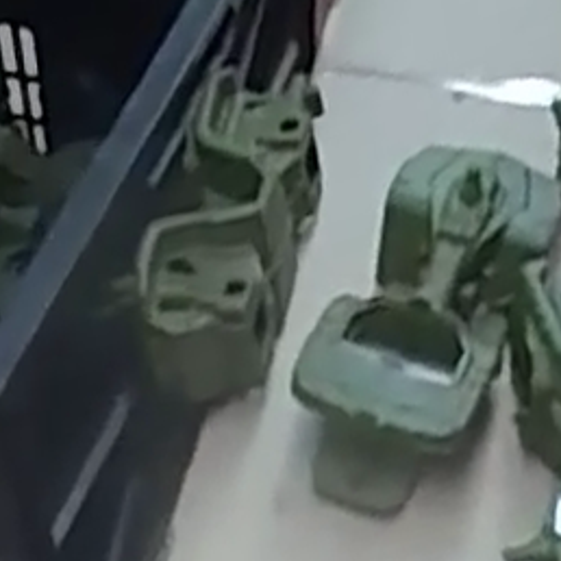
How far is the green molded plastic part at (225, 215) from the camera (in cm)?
73.6
